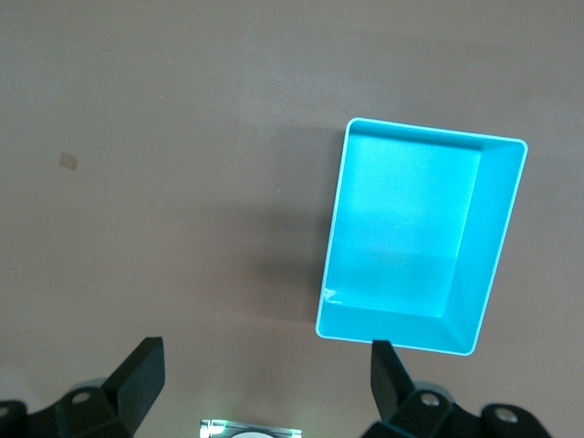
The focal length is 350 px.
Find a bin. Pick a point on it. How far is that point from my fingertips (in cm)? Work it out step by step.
Where the fingertips would meet: at (271, 348), depth ≈ 16.4 cm
Bin: at (416, 247), depth ≈ 59.8 cm
Ahead = object depth − fingertip depth = 59.8 − 16.4 = 43.4 cm
Right of the fingertips ≈ 21.8 cm
Down from the fingertips ≈ -1.3 cm
Straight-line distance = √(ahead² + right² + down²) = √(43.4² + 21.8² + (-1.3)²) = 48.6 cm
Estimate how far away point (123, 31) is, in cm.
53.7
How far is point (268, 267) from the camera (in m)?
0.61
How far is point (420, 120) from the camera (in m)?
0.55
